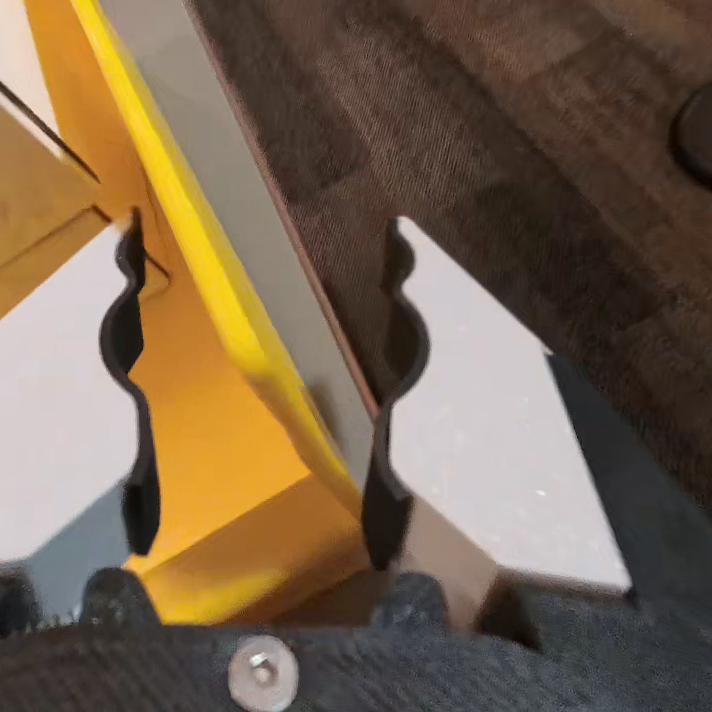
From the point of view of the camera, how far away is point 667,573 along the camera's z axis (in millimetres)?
72

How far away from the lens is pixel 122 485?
6.9cm

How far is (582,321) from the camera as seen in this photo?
3.053ft

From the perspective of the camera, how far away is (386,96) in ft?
3.90

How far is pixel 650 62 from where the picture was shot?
1052 millimetres

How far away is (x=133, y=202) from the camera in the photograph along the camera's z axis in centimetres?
21.9

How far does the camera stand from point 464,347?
0.315ft
